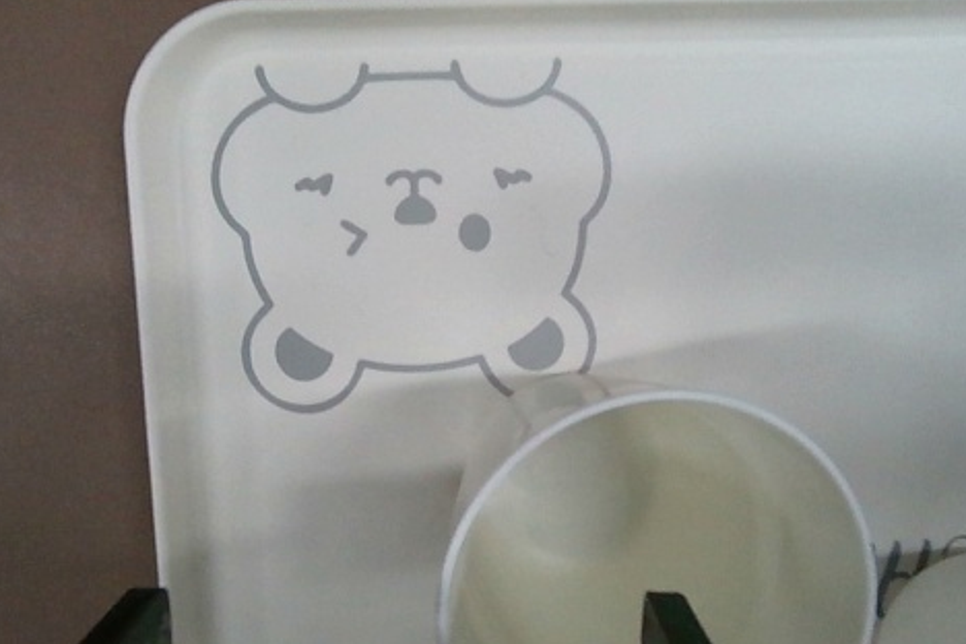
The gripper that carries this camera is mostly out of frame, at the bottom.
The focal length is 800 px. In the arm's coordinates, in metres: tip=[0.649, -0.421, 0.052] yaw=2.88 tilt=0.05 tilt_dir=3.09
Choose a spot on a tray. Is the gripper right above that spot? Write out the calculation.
Tray: pixel (818, 205)
Where the gripper would land: (409, 545)
Offset right in the image ≈ 0.111 m
Offset up in the image ≈ 0.091 m
Image right, in the arm's axes = (cos(yaw), sin(yaw)) = (cos(2.88), sin(2.88)) = (-0.966, 0.259)
Image up, in the arm's axes = (-sin(yaw), cos(yaw)) = (-0.259, -0.966)
Move = offset right * image right + offset up * image up = 0.111 * (-0.966, 0.259) + 0.091 * (-0.259, -0.966) = (-0.131, -0.059) m
Goal = tip + move = (0.649, -0.421) + (-0.131, -0.059) = (0.518, -0.480) m
Length of the move = sqrt((-0.131)^2 + (-0.059)^2) = 0.144 m
Lined up (within 0.02 m)? 0.144 >= 0.02, so no
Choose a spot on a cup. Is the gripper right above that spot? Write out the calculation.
Cup: pixel (607, 490)
Where the gripper would land: (409, 545)
Offset right in the image ≈ 0.054 m
Offset up in the image ≈ 0.014 m
Image right, in the arm's axes = (cos(yaw), sin(yaw)) = (cos(2.88), sin(2.88)) = (-0.966, 0.259)
Image up, in the arm's axes = (-sin(yaw), cos(yaw)) = (-0.259, -0.966)
Move = offset right * image right + offset up * image up = 0.054 * (-0.966, 0.259) + 0.014 * (-0.259, -0.966) = (-0.056, 0.000) m
Goal = tip + move = (0.649, -0.421) + (-0.056, 0.000) = (0.593, -0.421) m
Length of the move = sqrt((-0.056)^2 + 0.000^2) = 0.056 m
Lined up (within 0.02 m)? 0.056 >= 0.02, so no
